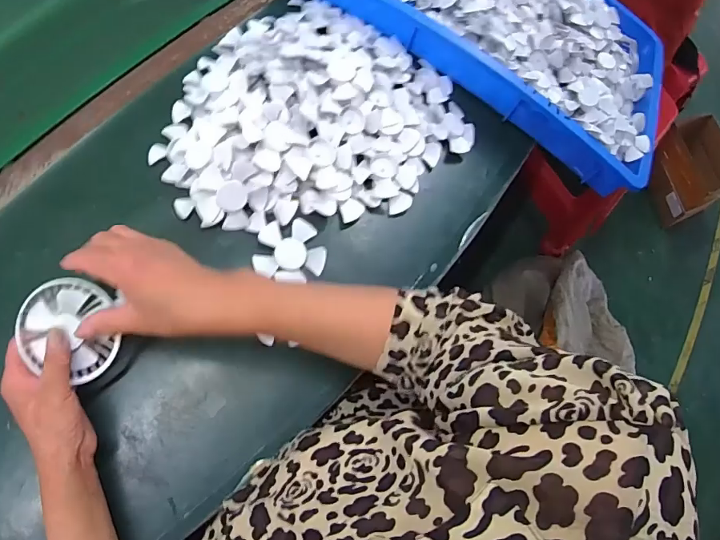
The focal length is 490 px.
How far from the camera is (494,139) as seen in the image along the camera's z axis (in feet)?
1.994

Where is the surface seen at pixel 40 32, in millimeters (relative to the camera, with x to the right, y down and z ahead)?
(-416, -322, 503)

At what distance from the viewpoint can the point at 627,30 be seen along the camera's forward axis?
2.172ft

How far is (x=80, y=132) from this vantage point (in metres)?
0.480

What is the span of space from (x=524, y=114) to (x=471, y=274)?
788 mm

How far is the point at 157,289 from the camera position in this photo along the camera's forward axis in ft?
1.093

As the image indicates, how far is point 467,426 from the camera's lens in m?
0.291

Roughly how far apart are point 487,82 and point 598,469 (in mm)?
514

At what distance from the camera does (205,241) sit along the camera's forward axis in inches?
19.02

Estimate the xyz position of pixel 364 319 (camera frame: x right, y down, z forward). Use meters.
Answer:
(0.005, 0.039, 0.395)

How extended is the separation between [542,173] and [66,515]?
1.239m

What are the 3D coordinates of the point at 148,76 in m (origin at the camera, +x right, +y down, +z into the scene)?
(-0.248, -0.234, 0.523)

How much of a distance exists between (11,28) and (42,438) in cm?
56.2

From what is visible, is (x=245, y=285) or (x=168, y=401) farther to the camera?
(x=168, y=401)

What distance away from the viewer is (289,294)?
1.219 ft

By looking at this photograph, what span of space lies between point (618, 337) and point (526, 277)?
11.40 inches

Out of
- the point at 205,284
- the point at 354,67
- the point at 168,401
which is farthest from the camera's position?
the point at 354,67

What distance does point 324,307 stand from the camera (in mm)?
382

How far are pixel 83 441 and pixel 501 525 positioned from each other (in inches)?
12.49

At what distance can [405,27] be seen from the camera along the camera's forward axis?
584mm

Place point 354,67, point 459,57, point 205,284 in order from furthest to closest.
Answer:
1. point 459,57
2. point 354,67
3. point 205,284

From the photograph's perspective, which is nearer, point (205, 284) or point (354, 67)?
point (205, 284)
